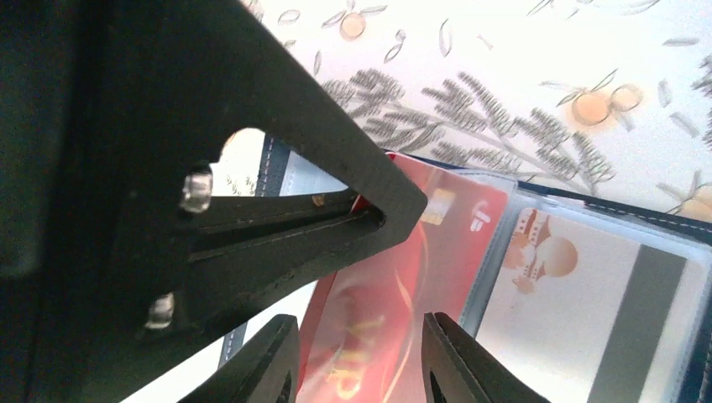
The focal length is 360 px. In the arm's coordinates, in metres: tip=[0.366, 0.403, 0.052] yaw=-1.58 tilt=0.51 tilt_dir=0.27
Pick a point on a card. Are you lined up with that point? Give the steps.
Card: at (589, 319)
Going straight down, the gripper lands at: (372, 318)
Error right in the image: about 0.071 m
Error up in the image: about -0.004 m
Image right, in the arm's axes = (cos(yaw), sin(yaw)) = (cos(-1.58), sin(-1.58)) = (-0.009, -1.000)
Image up, in the arm's axes = (-sin(yaw), cos(yaw)) = (1.000, -0.009)
Move = error right * image right + error up * image up = 0.071 * (-0.009, -1.000) + (-0.004) * (1.000, -0.009) = (-0.005, -0.071) m
Goal = tip + move = (0.366, 0.403) + (-0.005, -0.071) = (0.361, 0.332) m
Length of the move = sqrt((-0.005)^2 + (-0.071)^2) = 0.071 m
Lined up (within 0.02 m)? 0.071 >= 0.02, so no
